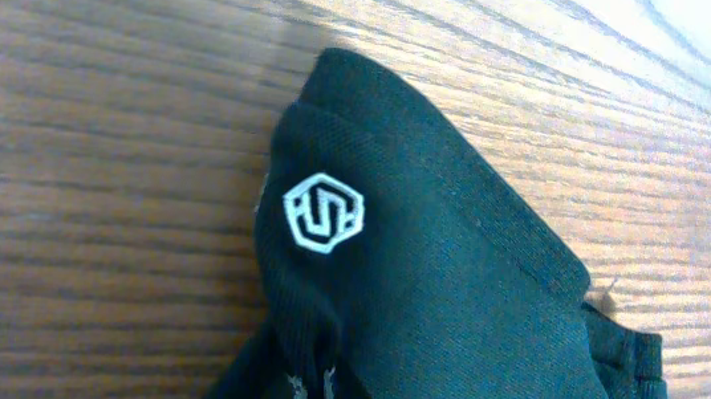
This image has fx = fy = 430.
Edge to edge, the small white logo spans 1.9cm.
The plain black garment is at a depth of 11.3cm.
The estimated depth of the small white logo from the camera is 10.6cm.
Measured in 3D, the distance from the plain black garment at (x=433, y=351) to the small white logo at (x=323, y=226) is 4.5cm.
